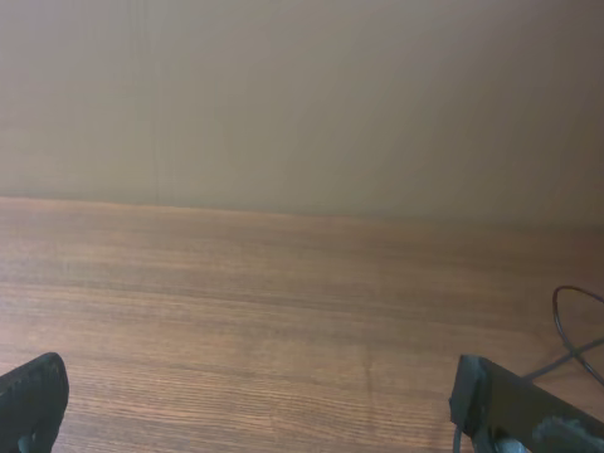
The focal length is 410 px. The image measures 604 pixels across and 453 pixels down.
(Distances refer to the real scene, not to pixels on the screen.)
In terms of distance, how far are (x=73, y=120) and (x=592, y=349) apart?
69.6 centimetres

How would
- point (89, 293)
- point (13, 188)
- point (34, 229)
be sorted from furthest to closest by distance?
point (13, 188) > point (34, 229) > point (89, 293)

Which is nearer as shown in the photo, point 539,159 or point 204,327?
point 204,327

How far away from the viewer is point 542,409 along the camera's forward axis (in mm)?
72

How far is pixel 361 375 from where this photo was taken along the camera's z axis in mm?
344

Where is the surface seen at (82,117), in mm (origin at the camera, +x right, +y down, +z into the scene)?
(-330, -164, 584)

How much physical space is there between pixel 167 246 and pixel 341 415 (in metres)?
0.314

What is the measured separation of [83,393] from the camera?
0.301m

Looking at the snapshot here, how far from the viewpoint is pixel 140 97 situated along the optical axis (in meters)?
0.572

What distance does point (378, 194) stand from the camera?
63.6 cm

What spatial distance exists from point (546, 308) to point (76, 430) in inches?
18.03

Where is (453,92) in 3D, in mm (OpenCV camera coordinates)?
(206, -183, 574)

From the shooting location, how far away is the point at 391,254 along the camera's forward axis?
53.4 cm

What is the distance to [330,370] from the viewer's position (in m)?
0.347

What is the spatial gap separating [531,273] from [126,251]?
19.62 inches

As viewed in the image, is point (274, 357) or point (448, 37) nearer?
point (274, 357)

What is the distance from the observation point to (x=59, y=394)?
0.087 metres
